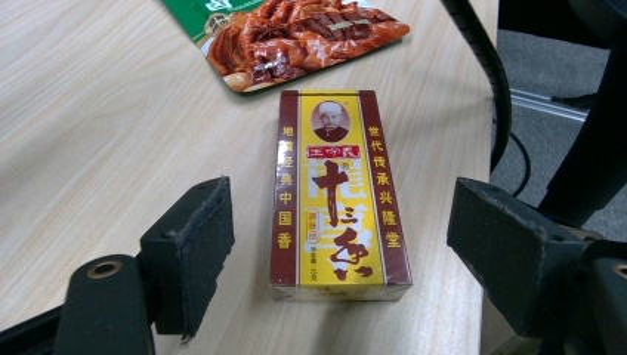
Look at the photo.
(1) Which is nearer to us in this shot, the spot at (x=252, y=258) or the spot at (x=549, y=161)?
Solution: The spot at (x=252, y=258).
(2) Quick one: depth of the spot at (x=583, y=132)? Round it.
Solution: 33 cm.
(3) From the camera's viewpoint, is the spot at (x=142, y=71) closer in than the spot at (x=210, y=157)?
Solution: No.
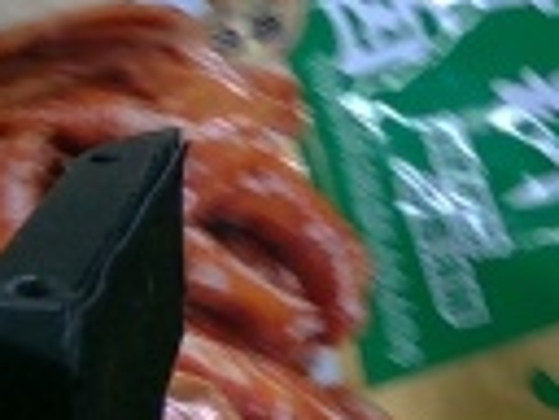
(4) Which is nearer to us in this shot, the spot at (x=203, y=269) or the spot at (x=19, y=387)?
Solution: The spot at (x=19, y=387).
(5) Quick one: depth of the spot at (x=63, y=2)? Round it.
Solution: 22 cm.
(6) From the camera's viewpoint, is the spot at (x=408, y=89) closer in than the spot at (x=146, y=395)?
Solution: No.
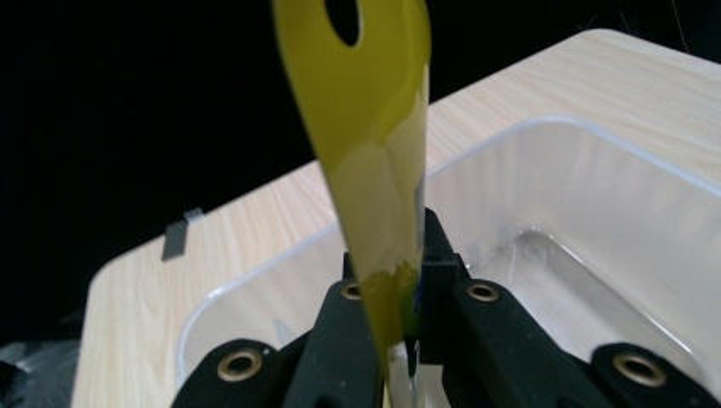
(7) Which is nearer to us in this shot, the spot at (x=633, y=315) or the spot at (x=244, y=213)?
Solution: The spot at (x=633, y=315).
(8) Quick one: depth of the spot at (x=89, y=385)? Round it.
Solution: 27 cm.
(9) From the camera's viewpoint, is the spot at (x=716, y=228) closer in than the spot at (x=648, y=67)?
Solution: Yes.
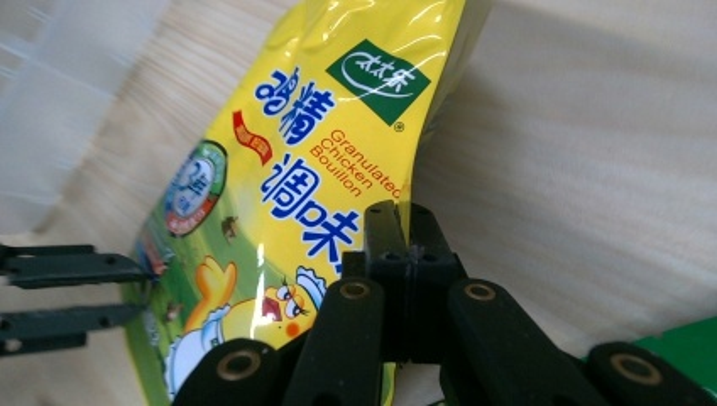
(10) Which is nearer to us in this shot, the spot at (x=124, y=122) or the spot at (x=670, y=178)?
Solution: The spot at (x=670, y=178).
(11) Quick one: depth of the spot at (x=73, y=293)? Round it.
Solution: 21 cm.
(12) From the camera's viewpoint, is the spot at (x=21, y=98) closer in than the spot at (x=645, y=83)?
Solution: No.
